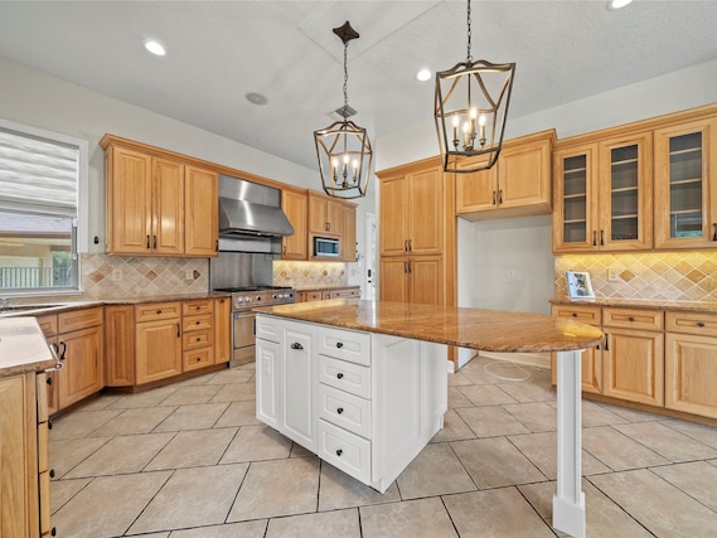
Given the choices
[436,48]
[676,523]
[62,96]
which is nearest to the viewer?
[676,523]

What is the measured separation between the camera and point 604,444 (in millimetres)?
1901

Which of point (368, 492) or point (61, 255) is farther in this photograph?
point (61, 255)

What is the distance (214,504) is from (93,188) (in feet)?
10.7

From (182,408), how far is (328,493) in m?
1.68

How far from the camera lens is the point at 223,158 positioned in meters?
4.18

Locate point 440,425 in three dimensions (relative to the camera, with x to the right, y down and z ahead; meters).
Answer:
(0.61, 1.14, 2.11)

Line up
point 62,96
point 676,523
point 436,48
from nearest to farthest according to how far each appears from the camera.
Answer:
point 676,523, point 436,48, point 62,96

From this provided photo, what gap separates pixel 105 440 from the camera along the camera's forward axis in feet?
7.01

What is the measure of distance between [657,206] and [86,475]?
176 inches

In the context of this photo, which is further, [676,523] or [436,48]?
[436,48]

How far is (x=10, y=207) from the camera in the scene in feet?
9.16

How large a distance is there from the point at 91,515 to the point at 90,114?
353 centimetres

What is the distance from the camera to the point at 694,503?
1.40m

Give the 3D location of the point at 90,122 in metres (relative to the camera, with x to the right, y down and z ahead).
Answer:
(-2.72, -1.49, 3.13)

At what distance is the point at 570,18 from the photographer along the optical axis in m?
2.02

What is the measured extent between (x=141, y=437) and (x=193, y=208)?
2367mm

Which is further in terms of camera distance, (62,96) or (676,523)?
(62,96)

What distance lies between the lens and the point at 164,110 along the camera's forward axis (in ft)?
11.4

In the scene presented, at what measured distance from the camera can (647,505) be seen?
4.60ft

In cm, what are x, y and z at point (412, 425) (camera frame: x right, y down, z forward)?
(33, 94, 175)

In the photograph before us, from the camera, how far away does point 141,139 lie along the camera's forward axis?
3.45 m

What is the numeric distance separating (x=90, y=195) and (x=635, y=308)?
5139 mm
